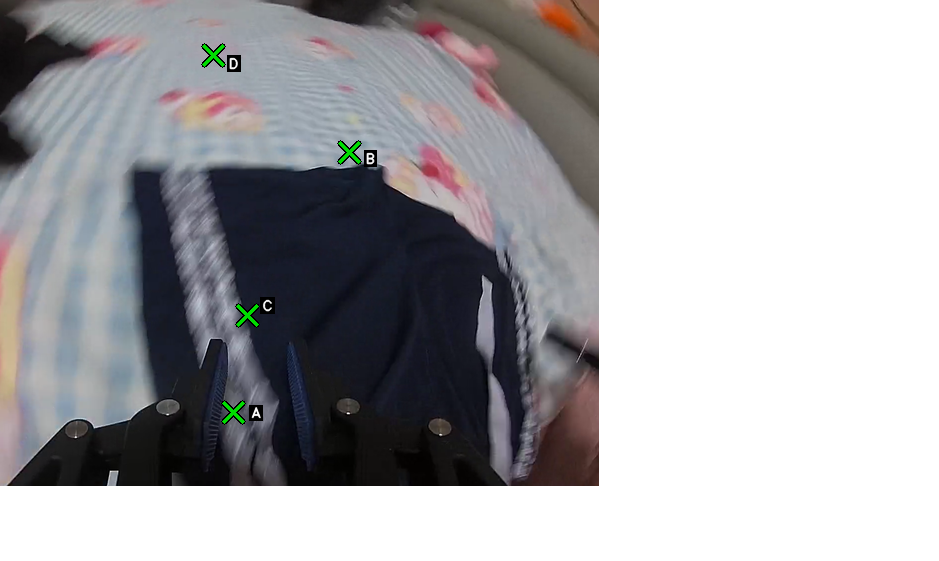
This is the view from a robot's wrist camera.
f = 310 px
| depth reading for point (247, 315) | 17 centimetres. |
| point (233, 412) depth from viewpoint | 13 centimetres. |
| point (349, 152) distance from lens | 34 centimetres. |
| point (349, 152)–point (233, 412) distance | 30 centimetres. |
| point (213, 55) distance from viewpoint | 46 centimetres. |
